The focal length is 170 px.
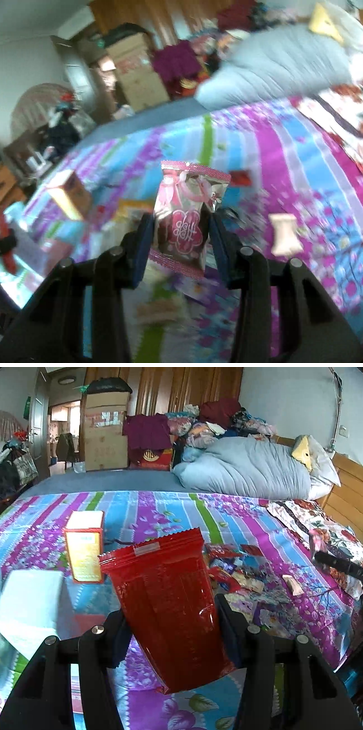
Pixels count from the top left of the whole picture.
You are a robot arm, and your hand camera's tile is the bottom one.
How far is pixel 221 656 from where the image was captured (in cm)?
9.2

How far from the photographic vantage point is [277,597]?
37.1cm

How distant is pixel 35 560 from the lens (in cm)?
34.5

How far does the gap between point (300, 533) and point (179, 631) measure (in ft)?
2.751

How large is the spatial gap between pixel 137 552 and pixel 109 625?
0.043 metres

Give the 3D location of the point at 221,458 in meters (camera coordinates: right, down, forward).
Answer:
(0.256, -0.578, 0.966)

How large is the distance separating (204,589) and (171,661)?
0.049m

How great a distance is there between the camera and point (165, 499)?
29.05 inches

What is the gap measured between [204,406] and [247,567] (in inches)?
72.62

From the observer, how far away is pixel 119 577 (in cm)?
8.7

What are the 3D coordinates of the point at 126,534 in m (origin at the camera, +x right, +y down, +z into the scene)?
(-0.168, -0.044, 0.504)

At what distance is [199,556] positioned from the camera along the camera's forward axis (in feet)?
0.305

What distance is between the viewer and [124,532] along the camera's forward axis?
50.8 cm

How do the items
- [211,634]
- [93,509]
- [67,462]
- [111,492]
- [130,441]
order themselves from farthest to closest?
[67,462]
[130,441]
[111,492]
[93,509]
[211,634]

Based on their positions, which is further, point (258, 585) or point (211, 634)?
point (258, 585)

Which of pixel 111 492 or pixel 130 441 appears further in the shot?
pixel 130 441

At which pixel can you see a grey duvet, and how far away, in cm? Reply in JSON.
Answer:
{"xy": [246, 470], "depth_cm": 87.8}

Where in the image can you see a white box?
(29, 604)

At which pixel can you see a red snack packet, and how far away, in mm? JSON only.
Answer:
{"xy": [168, 604], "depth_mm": 88}

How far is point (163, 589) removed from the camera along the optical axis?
0.088 meters
